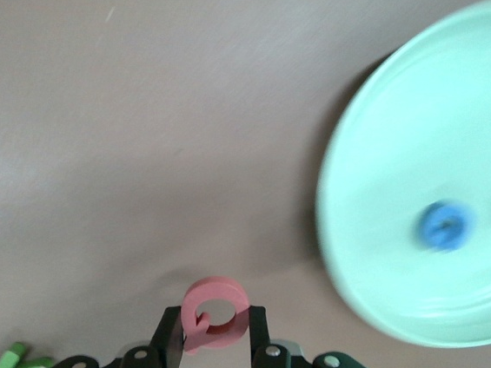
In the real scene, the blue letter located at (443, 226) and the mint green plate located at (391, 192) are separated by 4.1 centimeters, point to point.
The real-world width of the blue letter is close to 3.3 centimeters.
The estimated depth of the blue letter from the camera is 21.0 centimeters.
